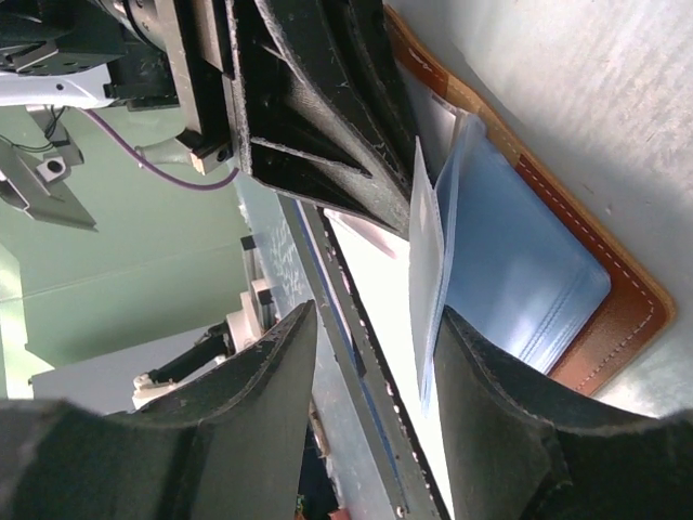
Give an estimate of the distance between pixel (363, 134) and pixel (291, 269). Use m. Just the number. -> 0.433
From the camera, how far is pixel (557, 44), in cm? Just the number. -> 11.4
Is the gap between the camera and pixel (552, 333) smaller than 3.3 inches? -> no
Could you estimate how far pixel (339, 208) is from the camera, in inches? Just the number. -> 7.6
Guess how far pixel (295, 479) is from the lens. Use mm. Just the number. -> 110
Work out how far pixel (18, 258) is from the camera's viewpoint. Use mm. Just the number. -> 1559
